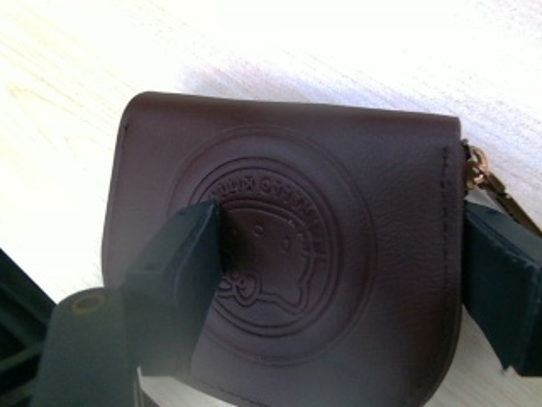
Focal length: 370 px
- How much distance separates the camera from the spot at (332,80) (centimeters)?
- 11.3 centimeters from the camera.
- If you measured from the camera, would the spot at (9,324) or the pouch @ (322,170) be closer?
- The pouch @ (322,170) is the nearer one.
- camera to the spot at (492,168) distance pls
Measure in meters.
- Estimated at 0.097 meters.
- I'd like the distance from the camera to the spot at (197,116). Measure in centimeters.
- Somewhere near 10.5 centimeters.
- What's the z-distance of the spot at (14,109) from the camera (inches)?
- That's 6.8 inches.
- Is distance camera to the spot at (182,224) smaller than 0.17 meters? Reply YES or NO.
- YES.
